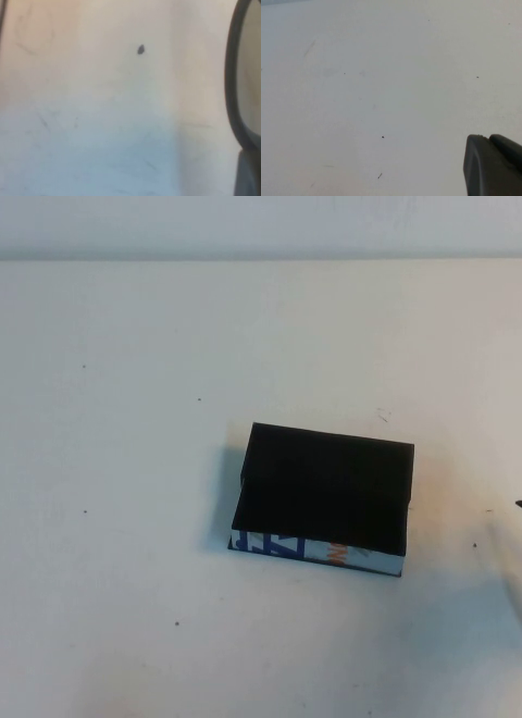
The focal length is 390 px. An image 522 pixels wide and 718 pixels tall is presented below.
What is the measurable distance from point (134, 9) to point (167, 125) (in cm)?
5.4

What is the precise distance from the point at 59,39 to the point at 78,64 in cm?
1.5

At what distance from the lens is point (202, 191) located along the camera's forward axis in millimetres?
171

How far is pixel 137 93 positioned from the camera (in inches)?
6.94

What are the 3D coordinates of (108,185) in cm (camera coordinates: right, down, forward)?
(-1.0, 4.0, 18.0)

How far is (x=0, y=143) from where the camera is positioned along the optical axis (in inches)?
7.52

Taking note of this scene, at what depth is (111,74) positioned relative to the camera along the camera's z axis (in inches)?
7.03

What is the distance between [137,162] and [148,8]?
69mm

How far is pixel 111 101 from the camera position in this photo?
179 mm

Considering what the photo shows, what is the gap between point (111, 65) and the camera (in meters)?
0.178

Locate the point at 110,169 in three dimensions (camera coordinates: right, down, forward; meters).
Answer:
(-0.009, 0.033, 0.180)

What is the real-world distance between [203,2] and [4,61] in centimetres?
9.7

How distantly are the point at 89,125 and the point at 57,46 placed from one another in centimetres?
4.0

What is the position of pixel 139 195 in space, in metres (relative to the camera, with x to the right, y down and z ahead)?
(0.004, 0.045, 0.177)

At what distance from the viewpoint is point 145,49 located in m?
0.175

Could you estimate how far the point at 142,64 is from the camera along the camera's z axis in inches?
6.91

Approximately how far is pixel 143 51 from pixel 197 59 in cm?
2.4

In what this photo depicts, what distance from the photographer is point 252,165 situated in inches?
4.05
